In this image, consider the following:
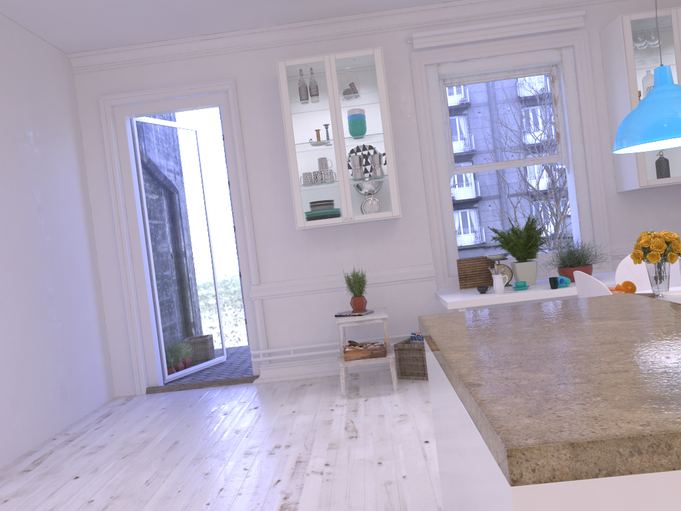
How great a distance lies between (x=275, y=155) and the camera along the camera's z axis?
195 inches

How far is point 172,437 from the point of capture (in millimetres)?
3724

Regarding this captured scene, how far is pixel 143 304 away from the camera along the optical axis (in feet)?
16.7

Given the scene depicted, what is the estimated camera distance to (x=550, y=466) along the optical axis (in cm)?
69

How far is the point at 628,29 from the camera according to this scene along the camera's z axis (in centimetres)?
443

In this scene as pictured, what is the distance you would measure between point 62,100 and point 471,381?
4742mm

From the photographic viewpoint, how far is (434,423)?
5.54 ft

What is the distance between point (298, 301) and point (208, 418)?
51.3 inches

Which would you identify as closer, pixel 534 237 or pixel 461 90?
pixel 534 237

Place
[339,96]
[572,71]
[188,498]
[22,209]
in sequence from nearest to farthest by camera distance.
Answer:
[188,498], [22,209], [339,96], [572,71]

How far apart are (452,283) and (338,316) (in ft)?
3.50

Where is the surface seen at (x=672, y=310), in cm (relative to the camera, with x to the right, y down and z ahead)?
(81, 13, 144)

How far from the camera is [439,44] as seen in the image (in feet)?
15.7

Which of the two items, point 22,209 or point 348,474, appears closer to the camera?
point 348,474

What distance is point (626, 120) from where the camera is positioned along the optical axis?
10.2ft

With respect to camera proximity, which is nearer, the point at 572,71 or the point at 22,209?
the point at 22,209

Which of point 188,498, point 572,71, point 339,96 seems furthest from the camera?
point 572,71

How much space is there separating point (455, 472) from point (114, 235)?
14.4ft

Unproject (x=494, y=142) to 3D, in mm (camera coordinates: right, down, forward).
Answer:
(1312, -967, 5027)

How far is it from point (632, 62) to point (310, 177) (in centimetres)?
258

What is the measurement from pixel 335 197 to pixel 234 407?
5.70 feet

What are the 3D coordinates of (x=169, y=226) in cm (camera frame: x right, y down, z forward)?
(-160, -27, 555)

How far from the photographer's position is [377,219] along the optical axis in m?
4.56
